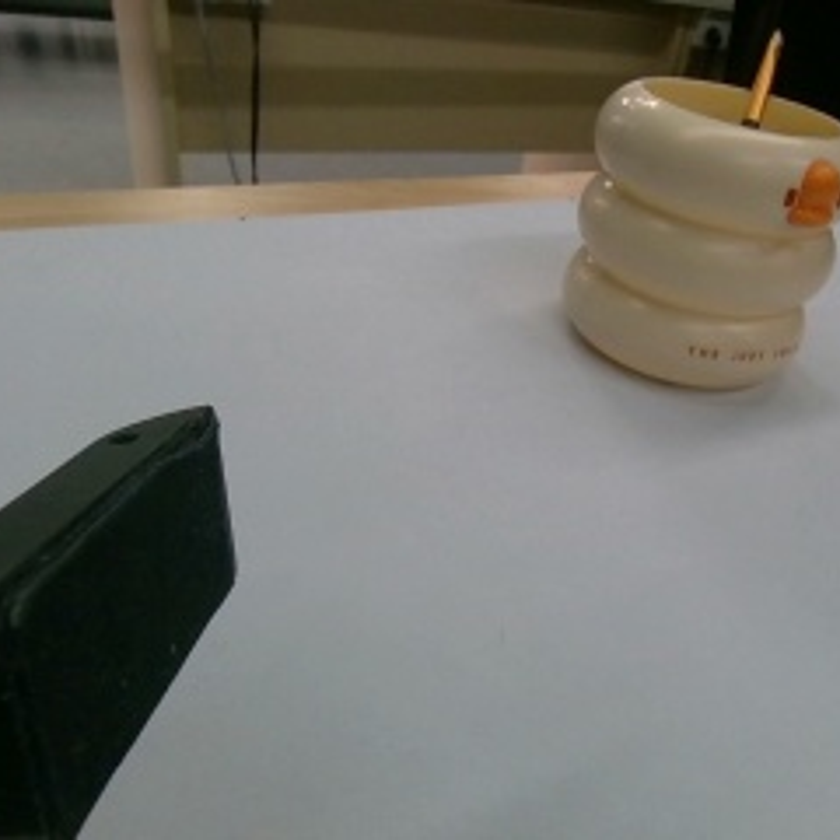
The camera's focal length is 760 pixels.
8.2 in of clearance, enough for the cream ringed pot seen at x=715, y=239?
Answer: yep
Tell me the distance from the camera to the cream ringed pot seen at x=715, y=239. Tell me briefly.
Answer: Roughly 10.4 in from the viewpoint.
